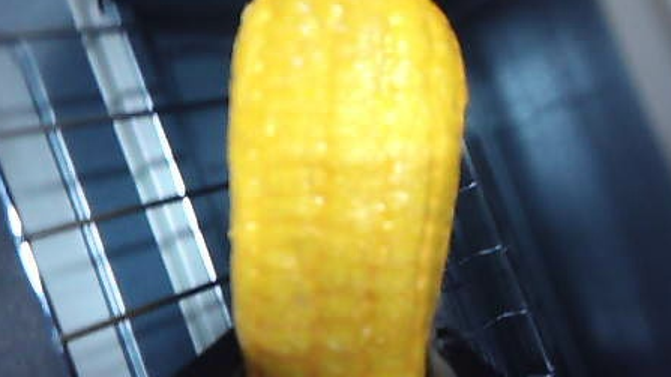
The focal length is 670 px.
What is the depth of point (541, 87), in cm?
31.3
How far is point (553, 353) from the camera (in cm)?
30.8
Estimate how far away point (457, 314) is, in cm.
29.1
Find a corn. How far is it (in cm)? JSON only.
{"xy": [349, 92], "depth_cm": 9.8}
